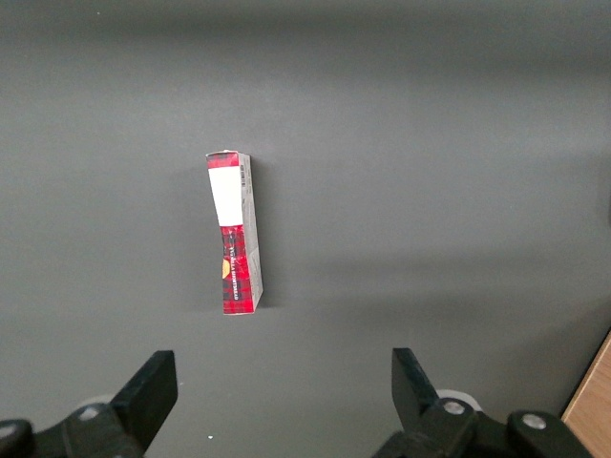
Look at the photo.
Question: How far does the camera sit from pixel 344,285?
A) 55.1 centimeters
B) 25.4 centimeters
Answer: A

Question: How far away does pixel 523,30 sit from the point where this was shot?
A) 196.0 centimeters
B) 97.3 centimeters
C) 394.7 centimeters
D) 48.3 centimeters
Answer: D

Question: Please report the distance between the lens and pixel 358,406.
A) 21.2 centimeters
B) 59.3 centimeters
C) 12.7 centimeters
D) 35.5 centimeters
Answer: B

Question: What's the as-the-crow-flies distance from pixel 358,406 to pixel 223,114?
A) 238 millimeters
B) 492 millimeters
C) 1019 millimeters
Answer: B

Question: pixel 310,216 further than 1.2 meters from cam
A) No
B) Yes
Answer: A

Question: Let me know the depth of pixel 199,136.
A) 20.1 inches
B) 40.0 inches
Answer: A

